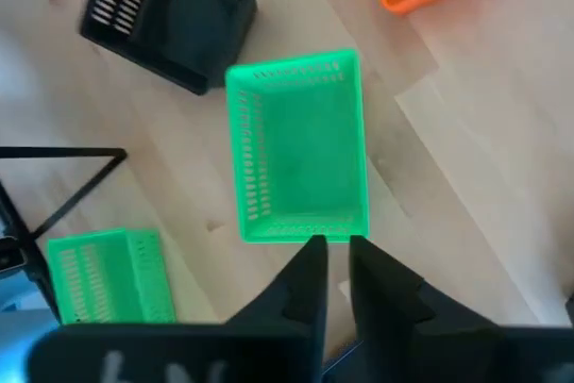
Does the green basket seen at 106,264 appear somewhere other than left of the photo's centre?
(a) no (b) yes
(a)
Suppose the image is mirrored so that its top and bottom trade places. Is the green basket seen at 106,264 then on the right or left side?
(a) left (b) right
(a)
